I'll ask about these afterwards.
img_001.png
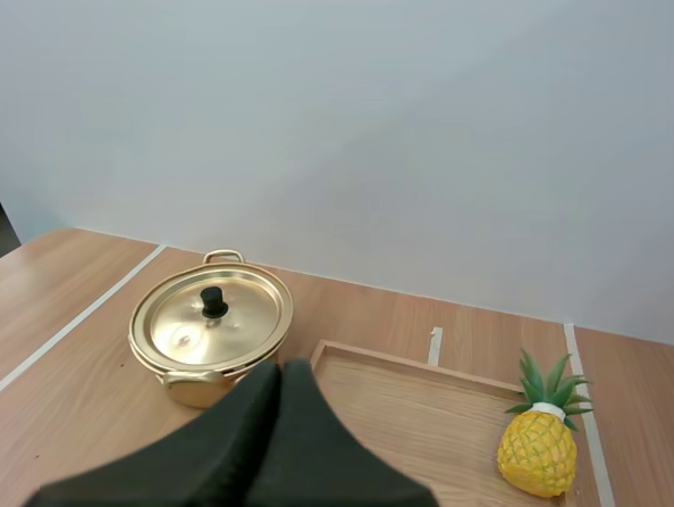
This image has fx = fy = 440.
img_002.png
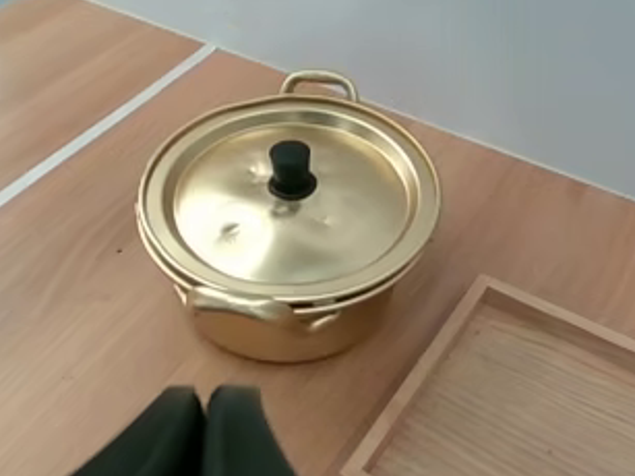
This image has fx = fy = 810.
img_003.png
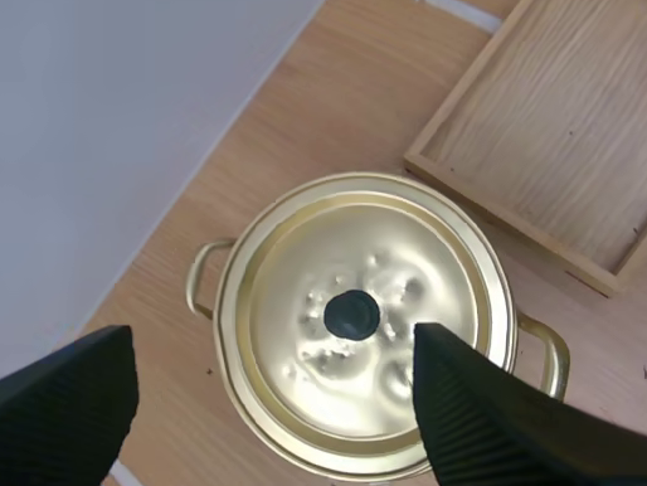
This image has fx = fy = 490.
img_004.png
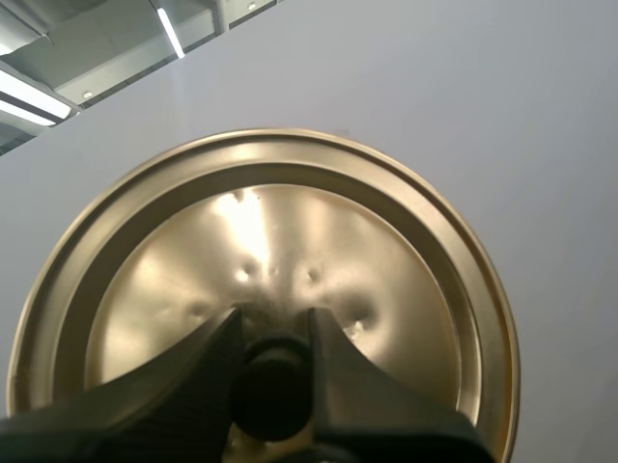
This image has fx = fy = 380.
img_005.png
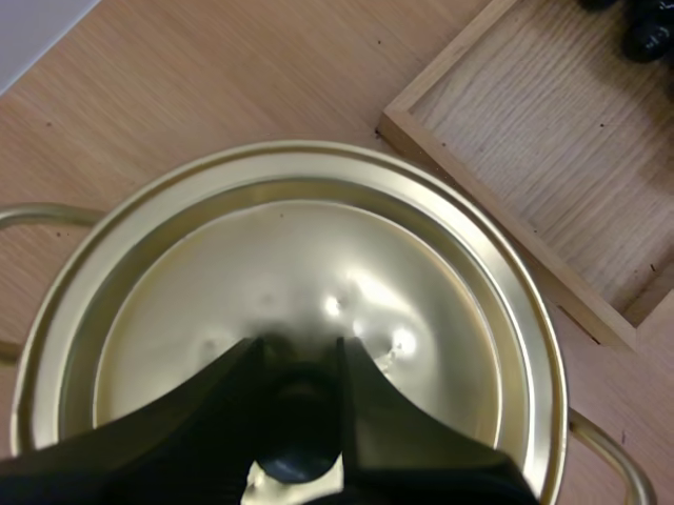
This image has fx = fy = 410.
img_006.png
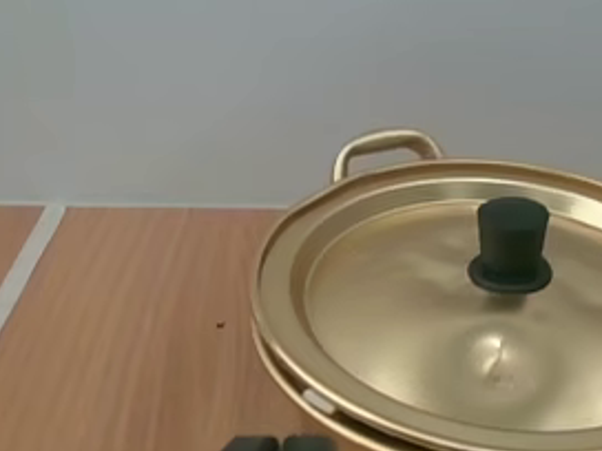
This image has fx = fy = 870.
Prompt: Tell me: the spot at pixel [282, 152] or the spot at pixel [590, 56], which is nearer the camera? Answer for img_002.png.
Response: the spot at pixel [282, 152]

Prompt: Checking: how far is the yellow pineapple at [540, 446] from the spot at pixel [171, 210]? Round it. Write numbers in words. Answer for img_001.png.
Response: twenty-three inches

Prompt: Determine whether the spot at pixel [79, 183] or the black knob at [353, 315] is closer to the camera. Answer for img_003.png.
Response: the black knob at [353, 315]

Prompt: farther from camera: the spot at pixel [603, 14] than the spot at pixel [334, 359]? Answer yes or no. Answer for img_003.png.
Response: yes

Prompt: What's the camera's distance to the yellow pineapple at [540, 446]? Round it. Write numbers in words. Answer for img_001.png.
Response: fourteen inches

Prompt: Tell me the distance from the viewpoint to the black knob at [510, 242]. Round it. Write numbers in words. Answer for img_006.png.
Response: eleven inches

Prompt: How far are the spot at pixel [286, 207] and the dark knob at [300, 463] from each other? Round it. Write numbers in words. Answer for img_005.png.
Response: three inches

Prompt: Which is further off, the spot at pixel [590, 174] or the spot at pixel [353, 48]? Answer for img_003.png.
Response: the spot at pixel [353, 48]

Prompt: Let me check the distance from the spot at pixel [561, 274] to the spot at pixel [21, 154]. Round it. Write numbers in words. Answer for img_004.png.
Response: nineteen inches

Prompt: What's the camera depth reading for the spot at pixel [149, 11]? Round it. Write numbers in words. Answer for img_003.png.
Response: eleven inches

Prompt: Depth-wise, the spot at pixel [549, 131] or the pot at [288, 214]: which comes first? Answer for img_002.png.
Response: the pot at [288, 214]

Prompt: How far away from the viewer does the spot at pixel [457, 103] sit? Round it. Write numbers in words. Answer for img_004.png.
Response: thirteen inches

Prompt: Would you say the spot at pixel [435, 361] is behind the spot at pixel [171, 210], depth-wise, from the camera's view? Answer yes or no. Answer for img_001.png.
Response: no

